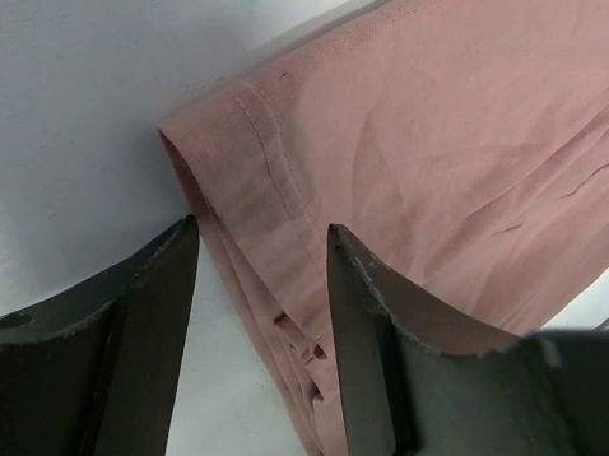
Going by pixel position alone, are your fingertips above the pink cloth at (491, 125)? no
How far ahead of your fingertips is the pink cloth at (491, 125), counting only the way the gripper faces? 5.8 cm
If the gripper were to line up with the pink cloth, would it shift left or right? right
